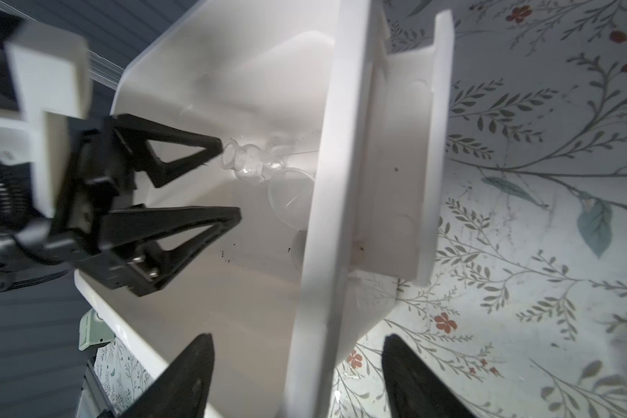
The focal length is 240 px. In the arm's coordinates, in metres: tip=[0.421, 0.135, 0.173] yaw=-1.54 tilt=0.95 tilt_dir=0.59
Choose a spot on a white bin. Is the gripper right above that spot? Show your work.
White bin: at (259, 70)
Where the gripper would land: (400, 313)
Error right in the picture ≈ -0.073 m
Error up in the picture ≈ 0.202 m
Picture right, in the arm's axes = (cos(yaw), sin(yaw)) = (cos(-1.54), sin(-1.54)) = (0.031, -1.000)
Picture up, in the arm's axes = (-sin(yaw), cos(yaw)) = (1.000, 0.031)
Move = error right × picture right + error up × picture up = -0.073 × (0.031, -1.000) + 0.202 × (1.000, 0.031) = (0.200, 0.079) m
Goal = tip + move = (0.421, 0.135) + (0.200, 0.079) = (0.621, 0.214) m
Distance to move = √(0.200² + 0.079²) = 0.215 m
Lined up (within 0.02 m)? 0.215 ≥ 0.02, so no
